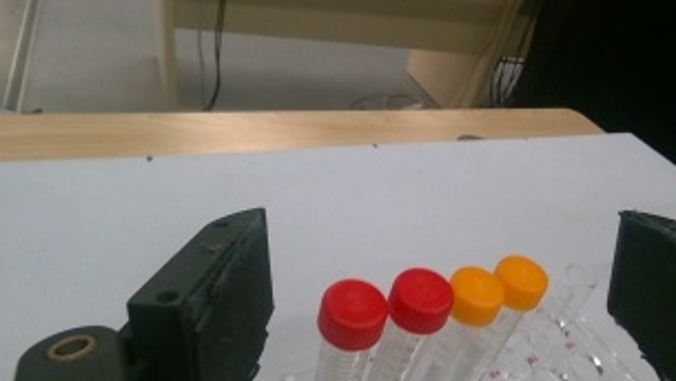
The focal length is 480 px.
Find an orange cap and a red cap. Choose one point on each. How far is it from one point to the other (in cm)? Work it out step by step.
Orange cap: at (475, 284), depth ≈ 17.6 cm
Red cap: at (355, 309), depth ≈ 14.7 cm
Offset in the image plane ≈ 4.2 cm
Depth offset = 17.6 - 14.7 = 2.9 cm
Total distance = √(offset in the image plane² + depth offset²) = √(4.2² + 2.9²) = 5.1 cm
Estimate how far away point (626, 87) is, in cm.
129.2
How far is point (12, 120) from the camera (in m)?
0.402
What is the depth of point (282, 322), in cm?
29.2
